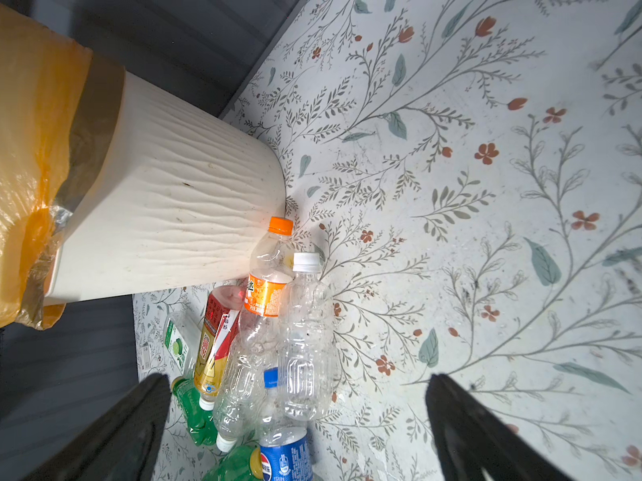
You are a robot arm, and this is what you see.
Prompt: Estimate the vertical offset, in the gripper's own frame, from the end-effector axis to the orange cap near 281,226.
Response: 5.5cm down

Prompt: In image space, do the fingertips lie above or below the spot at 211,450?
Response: above

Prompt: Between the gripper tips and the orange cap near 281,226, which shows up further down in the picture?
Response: the gripper tips

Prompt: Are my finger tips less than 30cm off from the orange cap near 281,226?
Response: yes

